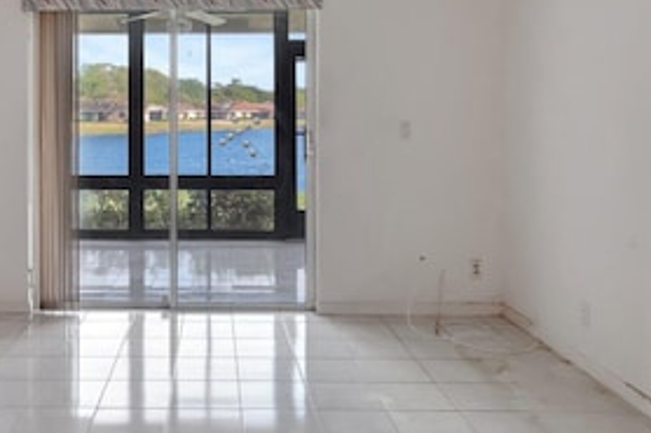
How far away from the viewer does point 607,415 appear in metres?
3.18

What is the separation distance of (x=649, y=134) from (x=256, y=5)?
228 centimetres

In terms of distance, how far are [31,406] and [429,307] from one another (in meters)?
2.54

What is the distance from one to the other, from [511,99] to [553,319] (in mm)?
1324

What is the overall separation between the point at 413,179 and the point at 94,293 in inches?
88.5

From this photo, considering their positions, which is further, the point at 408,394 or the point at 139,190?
the point at 139,190

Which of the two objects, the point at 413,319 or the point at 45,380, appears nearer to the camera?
the point at 45,380

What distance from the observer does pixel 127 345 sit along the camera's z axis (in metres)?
3.67

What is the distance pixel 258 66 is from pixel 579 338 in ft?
7.90

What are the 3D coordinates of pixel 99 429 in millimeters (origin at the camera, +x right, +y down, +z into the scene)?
(-942, 863, 2690)

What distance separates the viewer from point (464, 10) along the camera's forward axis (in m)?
4.28

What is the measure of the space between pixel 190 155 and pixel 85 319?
125 cm

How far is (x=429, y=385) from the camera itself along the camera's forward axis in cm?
339

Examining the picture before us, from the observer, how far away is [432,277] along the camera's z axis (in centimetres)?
447

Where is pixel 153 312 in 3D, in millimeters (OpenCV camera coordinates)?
(-1151, 617, 4269)

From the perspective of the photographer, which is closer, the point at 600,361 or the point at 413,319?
the point at 600,361

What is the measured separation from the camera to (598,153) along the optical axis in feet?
11.2

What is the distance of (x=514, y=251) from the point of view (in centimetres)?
437

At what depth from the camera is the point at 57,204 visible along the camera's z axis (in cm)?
414

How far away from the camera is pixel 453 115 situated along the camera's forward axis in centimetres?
436

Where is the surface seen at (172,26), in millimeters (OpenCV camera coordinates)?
(-1011, -1242, 4059)
